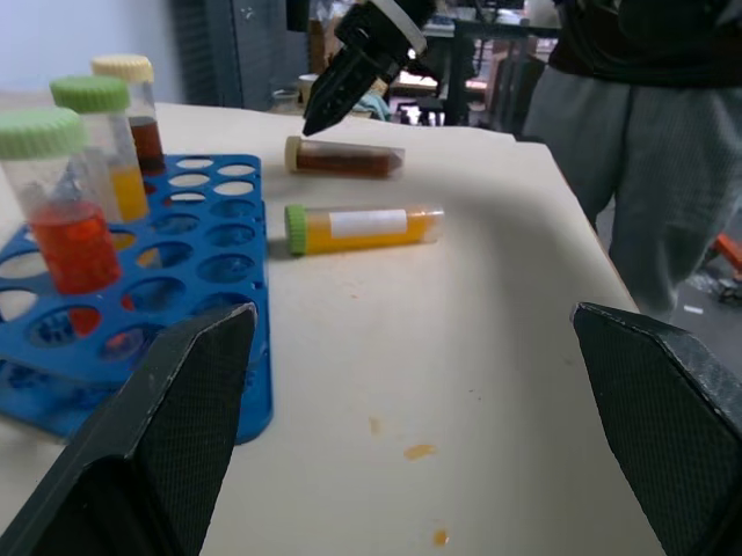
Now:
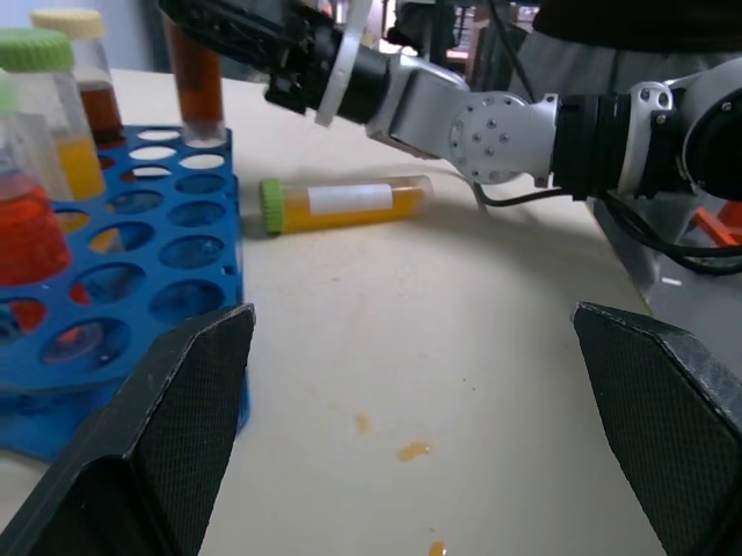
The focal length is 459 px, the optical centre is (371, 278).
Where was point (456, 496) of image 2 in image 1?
[458, 492]
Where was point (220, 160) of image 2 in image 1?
[250, 187]
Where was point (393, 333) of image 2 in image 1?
[405, 346]
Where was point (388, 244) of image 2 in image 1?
[403, 266]
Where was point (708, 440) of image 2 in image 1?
on the gripper
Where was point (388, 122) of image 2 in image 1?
moved
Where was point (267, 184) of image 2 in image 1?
[291, 209]
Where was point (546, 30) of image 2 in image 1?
[561, 66]
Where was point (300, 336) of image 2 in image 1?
[320, 347]
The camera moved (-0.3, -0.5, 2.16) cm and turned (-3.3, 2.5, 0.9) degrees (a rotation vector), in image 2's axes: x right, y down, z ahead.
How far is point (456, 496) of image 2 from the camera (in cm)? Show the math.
Same point in image 1: (458, 492)
Lens distortion: small
Corrected for the turn = (458, 492) rotated by (3.3, -2.5, -0.9) degrees = (439, 458)
Disparity in y = 458 - 496 = -38 px
Pixels from centre = 458 - 278 = 180 px
Depth = (focal length · move down - pixels from centre · move ahead) / disparity = (459 · (-0.5) - 180 · 2.16) / (-38) = (-229.5 - 388.8) / (-38) = -618.3 / (-38) = 16.3 cm
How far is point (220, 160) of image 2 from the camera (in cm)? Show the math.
Same point in image 1: (250, 187)
Lens distortion: small
Corrected for the turn = (250, 187) rotated by (3.3, -2.5, -0.9) degrees = (225, 160)
Disparity in x = 225 - 220 = 5 px, too small to triangulate
Depth by eye ≈ 31.3 cm
